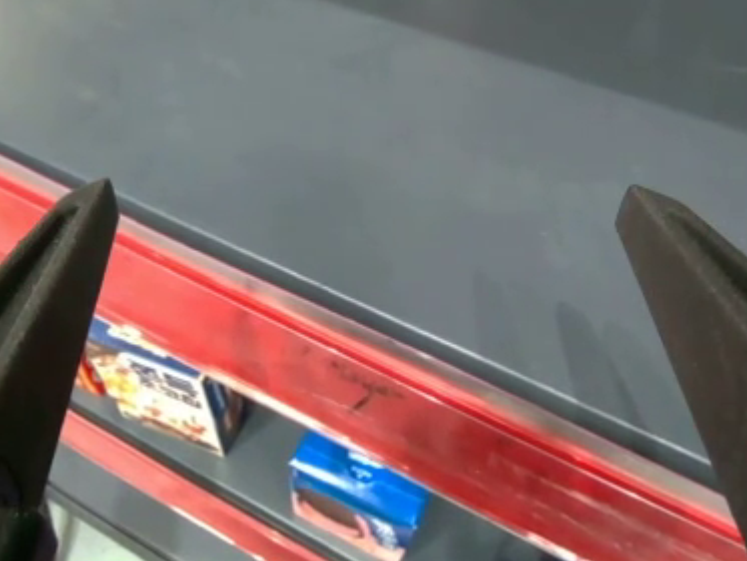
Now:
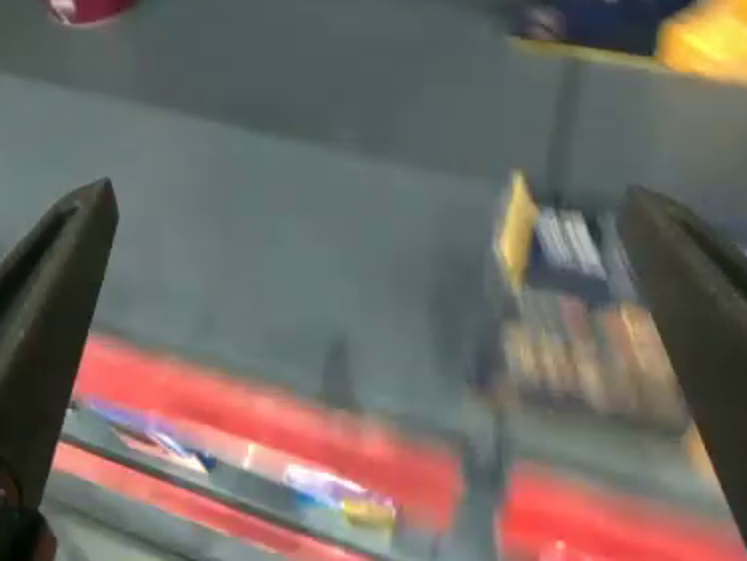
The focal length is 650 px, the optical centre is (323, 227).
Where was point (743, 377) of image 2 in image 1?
on the gripper
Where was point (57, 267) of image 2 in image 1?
on the gripper
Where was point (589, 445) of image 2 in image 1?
out of view
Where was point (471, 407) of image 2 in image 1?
out of view
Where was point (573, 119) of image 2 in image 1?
out of view
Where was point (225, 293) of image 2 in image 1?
hidden
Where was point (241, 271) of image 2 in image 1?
hidden
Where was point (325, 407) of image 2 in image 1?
out of view
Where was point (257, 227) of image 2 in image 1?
hidden
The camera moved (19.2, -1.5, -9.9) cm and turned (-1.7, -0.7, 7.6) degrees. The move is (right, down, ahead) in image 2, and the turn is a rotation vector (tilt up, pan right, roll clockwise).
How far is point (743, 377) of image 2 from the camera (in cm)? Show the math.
Same point in image 1: it moves with the camera, so can't triangulate
Depth ≈ 8.6 cm
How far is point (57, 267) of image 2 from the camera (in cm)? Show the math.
Same point in image 1: it moves with the camera, so can't triangulate
Depth ≈ 9.6 cm
